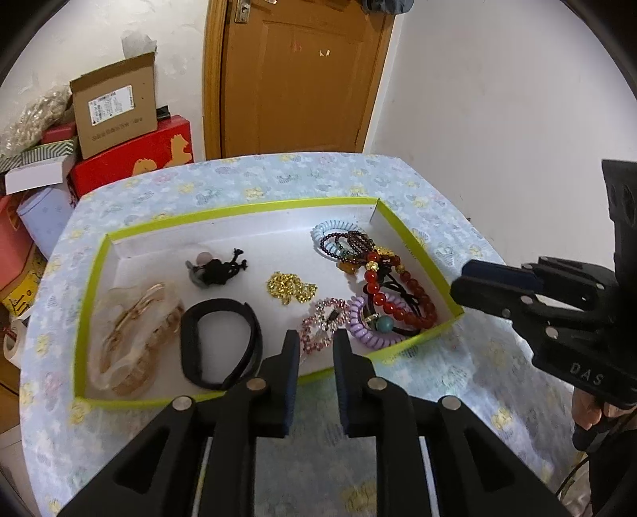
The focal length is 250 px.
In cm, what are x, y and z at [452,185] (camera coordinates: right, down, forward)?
(71.3, -45.5, 107.2)

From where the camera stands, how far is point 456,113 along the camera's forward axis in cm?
85.1

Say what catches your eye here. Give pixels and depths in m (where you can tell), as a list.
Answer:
- purple coil tie (358, 322)
- wooden door (295, 76): 0.747 m
- pink bead (204, 258): 0.182 m
- beige clip (135, 334): 0.114 m
- pink crystal bracelet (319, 330)
- black band (223, 346)

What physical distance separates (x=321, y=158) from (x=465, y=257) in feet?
0.87

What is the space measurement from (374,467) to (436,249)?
23.2cm

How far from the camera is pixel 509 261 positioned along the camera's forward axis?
3.147 ft

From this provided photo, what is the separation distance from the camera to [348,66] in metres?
0.84

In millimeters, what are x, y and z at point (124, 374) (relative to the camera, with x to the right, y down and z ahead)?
(-105, 56, 96)

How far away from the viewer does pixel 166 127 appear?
1.720 ft

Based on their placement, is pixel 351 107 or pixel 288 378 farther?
pixel 351 107

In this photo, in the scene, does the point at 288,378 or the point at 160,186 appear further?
the point at 160,186

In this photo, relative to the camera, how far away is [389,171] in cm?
37.9

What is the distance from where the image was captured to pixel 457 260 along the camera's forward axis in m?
0.25

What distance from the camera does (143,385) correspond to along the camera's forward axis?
0.379 ft

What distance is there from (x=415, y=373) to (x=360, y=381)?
0.10 meters

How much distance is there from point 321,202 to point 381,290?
3.95 inches

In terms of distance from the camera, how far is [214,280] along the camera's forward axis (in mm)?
177

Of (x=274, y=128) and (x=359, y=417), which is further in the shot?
(x=274, y=128)
